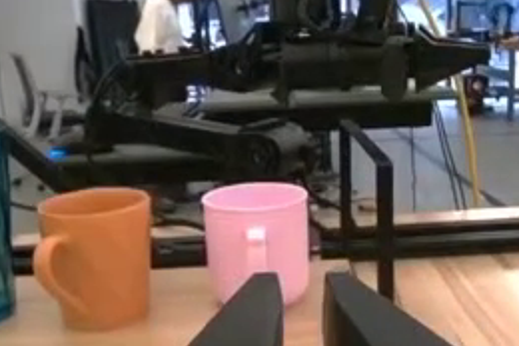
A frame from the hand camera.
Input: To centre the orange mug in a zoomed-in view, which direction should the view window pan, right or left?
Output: left
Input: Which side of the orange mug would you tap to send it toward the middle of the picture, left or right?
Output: left
